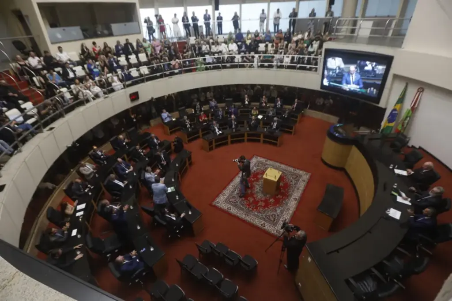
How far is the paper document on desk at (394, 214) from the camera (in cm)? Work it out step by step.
Opposite edges: (387, 210), (400, 216)
Actual span: about 33.1 cm
Span in the image = sqrt((400 - 387)^2 + (216 - 210)^2) = 14 px
Focal length: about 240 px
Depth = focal length * actual span / span in the image = 240 * 33.1 / 14 = 567.4 cm
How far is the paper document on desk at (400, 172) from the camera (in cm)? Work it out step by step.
Opposite edges: (393, 170), (407, 173)
Actual span: about 39.0 cm
Span in the image = sqrt((407 - 393)^2 + (173 - 170)^2) = 14 px
Depth = focal length * actual span / span in the image = 240 * 39.0 / 14 = 668.6 cm
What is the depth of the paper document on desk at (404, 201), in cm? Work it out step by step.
Opposite edges: (396, 199), (411, 204)
Actual span: about 39.0 cm
Span in the image = sqrt((411 - 396)^2 + (204 - 199)^2) = 16 px
Depth = focal length * actual span / span in the image = 240 * 39.0 / 16 = 585.0 cm
